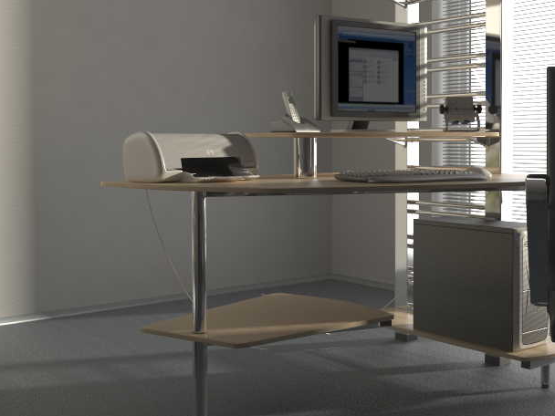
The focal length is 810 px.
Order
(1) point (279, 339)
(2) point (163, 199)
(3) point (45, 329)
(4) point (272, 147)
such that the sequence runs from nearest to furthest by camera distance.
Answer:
(1) point (279, 339)
(3) point (45, 329)
(2) point (163, 199)
(4) point (272, 147)

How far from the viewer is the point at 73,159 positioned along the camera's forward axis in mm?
3994

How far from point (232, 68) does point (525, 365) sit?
245 cm

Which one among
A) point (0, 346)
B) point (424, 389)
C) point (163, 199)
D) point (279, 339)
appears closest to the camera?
point (279, 339)

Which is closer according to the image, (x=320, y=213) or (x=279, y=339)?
(x=279, y=339)

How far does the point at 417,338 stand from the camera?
11.7 feet

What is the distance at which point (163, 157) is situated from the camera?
2.47 m

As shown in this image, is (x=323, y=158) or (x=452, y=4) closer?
(x=452, y=4)

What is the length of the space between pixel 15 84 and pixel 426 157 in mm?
2200

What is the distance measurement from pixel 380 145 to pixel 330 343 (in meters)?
1.62

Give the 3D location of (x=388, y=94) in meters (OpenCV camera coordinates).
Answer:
(0.42, -0.43, 3.04)

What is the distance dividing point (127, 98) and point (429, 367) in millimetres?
2068

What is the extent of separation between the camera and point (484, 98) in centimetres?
438

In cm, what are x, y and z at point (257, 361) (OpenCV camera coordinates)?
(-8, 60, 319)

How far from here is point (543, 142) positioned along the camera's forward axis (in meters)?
3.98

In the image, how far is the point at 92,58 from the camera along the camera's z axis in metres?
4.02

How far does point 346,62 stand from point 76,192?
1.73 metres

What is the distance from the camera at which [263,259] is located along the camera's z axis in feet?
15.7

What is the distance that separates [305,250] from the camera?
16.3 feet

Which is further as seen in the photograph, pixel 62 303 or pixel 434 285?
pixel 62 303

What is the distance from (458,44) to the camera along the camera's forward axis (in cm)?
444

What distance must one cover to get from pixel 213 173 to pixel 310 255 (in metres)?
2.42

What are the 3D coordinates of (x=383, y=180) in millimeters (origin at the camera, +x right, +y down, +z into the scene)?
(315, -83, 2417)
